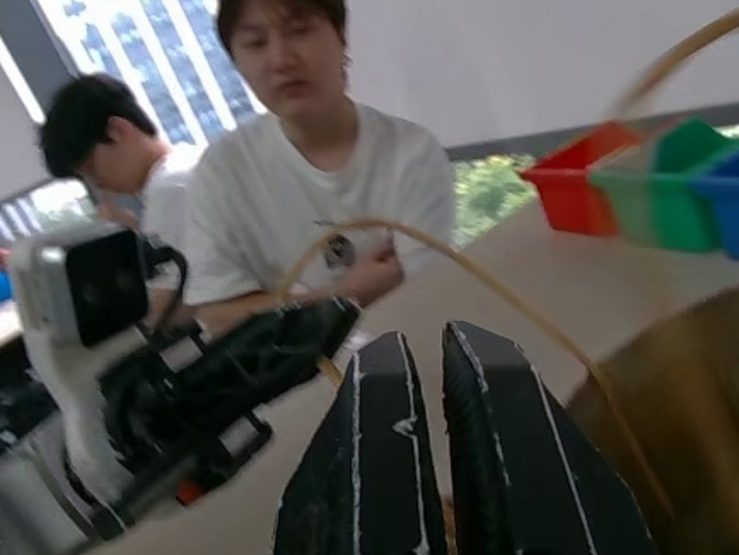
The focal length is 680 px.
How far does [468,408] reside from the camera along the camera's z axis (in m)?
0.076

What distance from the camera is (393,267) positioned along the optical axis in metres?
0.978

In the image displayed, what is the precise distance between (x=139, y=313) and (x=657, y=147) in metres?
0.522

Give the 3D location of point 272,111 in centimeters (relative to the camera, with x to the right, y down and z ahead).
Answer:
(-14.1, -24.1, 97.6)

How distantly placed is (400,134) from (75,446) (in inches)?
30.64

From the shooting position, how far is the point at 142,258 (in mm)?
275

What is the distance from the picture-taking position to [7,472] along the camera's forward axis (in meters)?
0.292

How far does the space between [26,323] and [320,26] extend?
759 mm

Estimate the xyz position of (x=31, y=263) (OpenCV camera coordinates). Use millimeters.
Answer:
(-130, -5, 256)

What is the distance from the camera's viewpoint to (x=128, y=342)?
271 mm

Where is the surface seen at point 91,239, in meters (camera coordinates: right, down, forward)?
(-0.107, -0.015, 0.257)

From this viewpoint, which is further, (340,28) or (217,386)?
(340,28)

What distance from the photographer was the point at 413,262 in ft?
3.189

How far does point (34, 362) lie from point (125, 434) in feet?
0.158

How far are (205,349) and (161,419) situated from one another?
31 millimetres

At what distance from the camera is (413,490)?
64mm

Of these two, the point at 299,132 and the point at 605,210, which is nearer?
the point at 605,210

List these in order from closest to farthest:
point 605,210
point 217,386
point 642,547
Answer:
1. point 642,547
2. point 217,386
3. point 605,210

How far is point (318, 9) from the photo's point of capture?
0.919 m

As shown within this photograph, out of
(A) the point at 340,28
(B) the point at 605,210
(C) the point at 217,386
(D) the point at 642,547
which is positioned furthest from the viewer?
(A) the point at 340,28

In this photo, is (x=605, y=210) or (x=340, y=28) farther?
(x=340, y=28)

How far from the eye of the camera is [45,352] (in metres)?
0.258

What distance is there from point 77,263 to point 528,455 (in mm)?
226
